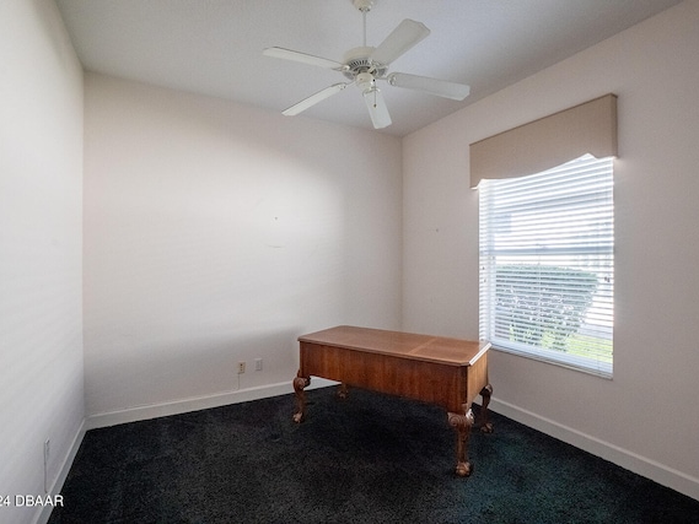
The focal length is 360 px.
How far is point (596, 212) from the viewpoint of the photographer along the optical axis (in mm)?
2326

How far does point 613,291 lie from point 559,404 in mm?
899

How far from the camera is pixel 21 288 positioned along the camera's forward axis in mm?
1594

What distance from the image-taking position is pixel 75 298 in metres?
2.51

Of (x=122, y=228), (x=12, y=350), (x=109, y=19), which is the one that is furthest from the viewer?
(x=122, y=228)

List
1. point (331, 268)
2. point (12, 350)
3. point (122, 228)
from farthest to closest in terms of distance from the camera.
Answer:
point (331, 268) > point (122, 228) > point (12, 350)

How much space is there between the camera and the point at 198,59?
2.54 meters

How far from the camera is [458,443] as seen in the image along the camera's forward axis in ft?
6.99

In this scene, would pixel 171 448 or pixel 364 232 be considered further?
pixel 364 232

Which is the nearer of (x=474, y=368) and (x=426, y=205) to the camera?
(x=474, y=368)

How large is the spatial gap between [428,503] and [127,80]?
355 cm

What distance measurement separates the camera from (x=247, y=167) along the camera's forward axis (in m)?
3.28

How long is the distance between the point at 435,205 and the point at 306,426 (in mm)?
2368

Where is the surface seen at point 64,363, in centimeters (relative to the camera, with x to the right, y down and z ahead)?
(-172, 62, 222)

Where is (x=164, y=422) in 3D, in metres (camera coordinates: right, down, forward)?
(-1.43, 1.25, 2.82)

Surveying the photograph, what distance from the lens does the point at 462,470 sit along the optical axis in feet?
6.88

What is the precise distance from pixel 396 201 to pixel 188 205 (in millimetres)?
2166

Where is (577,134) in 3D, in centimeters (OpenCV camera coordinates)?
(153, -85, 236)

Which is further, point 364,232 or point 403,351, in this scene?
point 364,232

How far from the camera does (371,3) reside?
1.92 meters

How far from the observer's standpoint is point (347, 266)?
380 centimetres

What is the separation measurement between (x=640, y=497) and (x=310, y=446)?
1.91 metres

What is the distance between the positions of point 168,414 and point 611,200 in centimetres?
359
